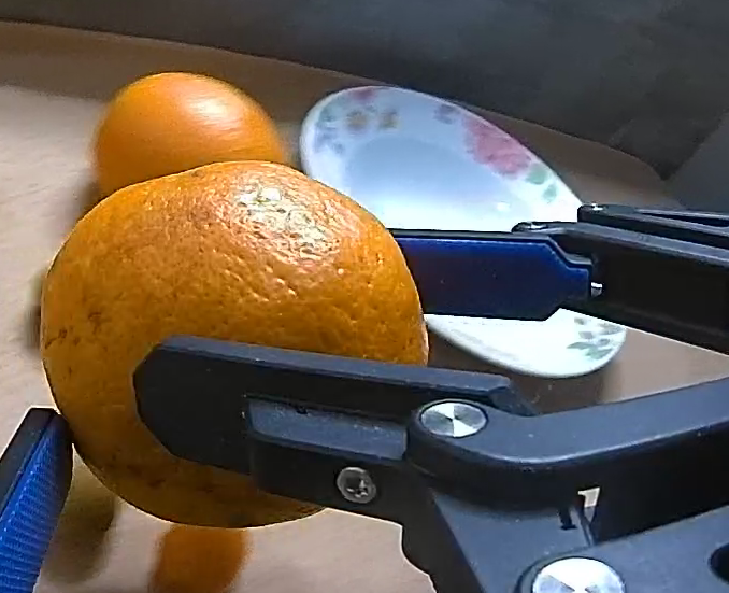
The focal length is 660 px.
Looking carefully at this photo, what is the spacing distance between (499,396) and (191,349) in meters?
0.041

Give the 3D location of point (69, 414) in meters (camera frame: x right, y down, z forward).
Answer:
(-0.049, 0.021, 0.102)

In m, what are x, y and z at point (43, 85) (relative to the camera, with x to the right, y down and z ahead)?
(-0.153, -0.103, 0.283)

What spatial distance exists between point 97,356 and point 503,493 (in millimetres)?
64

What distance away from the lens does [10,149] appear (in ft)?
0.831

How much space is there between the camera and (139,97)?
219 mm

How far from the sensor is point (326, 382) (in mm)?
82

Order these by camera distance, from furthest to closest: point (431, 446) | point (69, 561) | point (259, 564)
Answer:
point (259, 564), point (69, 561), point (431, 446)

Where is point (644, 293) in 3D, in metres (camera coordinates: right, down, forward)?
(0.054, 0.000, 0.119)

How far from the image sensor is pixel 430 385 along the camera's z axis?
0.257ft

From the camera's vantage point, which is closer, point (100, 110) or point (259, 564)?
point (259, 564)

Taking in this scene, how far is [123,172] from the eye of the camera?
0.219 metres

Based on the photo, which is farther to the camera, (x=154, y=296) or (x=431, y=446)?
(x=154, y=296)

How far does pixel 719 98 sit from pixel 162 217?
1.825 ft

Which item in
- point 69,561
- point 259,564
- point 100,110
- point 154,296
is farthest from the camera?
point 100,110

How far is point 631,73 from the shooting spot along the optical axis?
45.0 centimetres

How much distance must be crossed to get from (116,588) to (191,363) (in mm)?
124

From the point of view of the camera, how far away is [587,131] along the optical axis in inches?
19.21

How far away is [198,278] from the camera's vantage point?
0.095 metres

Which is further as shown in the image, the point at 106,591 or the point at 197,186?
the point at 106,591

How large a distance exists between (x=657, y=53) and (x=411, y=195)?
252 millimetres

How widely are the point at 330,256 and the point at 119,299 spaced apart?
33mm

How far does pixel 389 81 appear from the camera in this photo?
390mm
